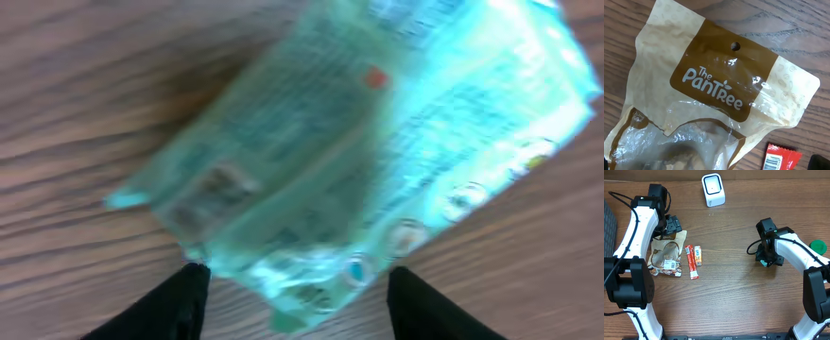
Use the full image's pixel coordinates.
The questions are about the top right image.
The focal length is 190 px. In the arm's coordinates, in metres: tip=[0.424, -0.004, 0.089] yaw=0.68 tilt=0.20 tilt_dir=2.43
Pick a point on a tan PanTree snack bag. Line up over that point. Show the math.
Tan PanTree snack bag: at (716, 91)
Spot straight below the gripper: (706, 117)
Gap right in the picture ≈ 0.008 m
Gap up in the picture ≈ 0.022 m
Picture right, in the arm's axes = (cos(yaw), sin(yaw)) = (cos(0.68), sin(0.68)) = (0.778, 0.629)
Picture up, in the arm's axes = (-sin(yaw), cos(yaw)) = (-0.629, 0.778)
Move = gap right × picture right + gap up × picture up = 0.008 × (0.778, 0.629) + 0.022 × (-0.629, 0.778) = (-0.008, 0.022) m
Goal = tip + move = (0.424, -0.004) + (-0.008, 0.022) = (0.416, 0.018) m
Length of the move = √((-0.008)² + 0.022²) = 0.023 m
Lined up before moving (within 0.02 m)? 0.023 ≥ 0.02, so no
